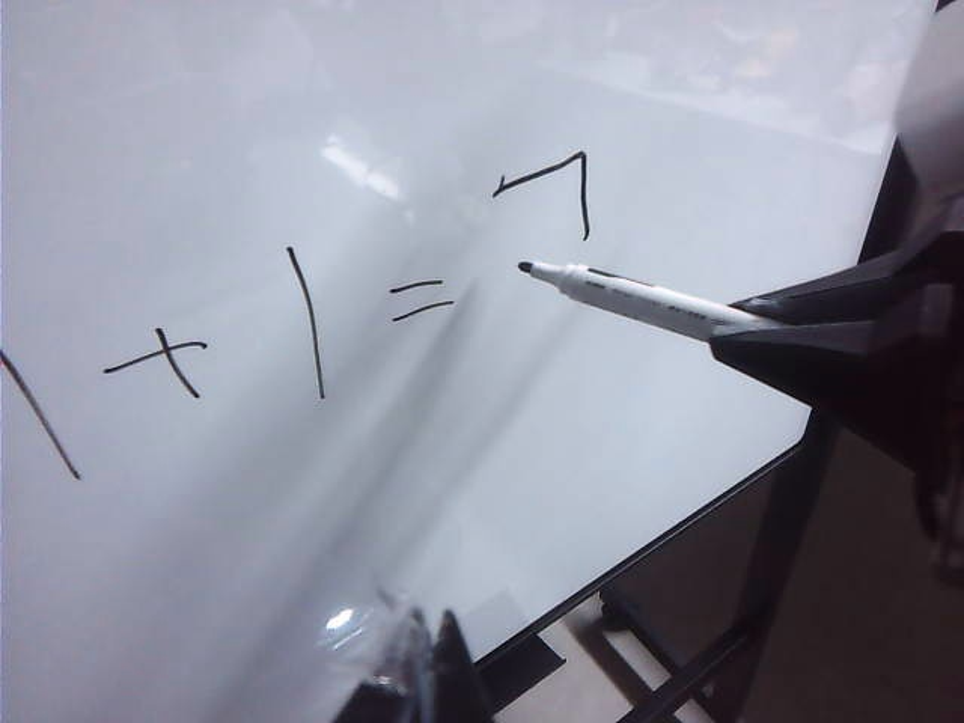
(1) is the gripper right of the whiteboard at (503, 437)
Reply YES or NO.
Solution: NO.
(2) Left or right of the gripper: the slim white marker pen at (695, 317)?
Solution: Should be right.
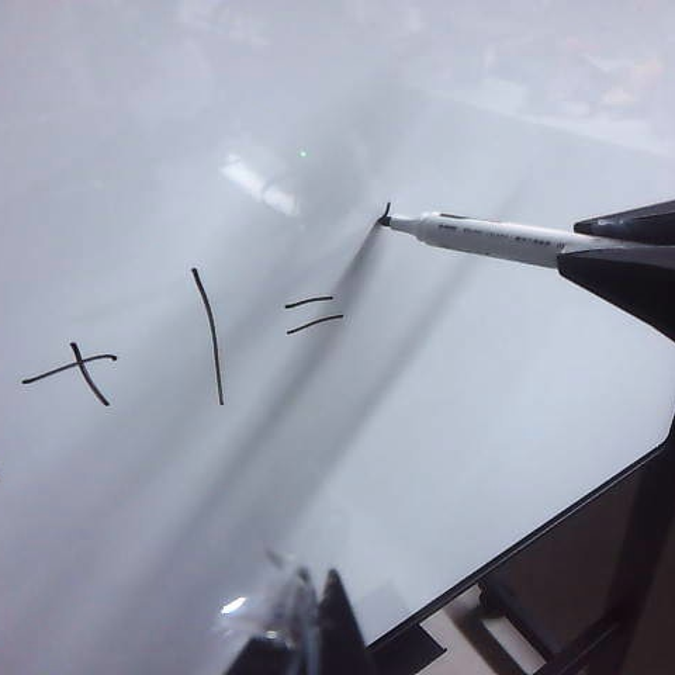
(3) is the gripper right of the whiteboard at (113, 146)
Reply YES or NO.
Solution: YES.
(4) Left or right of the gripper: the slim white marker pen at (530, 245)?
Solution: Should be right.
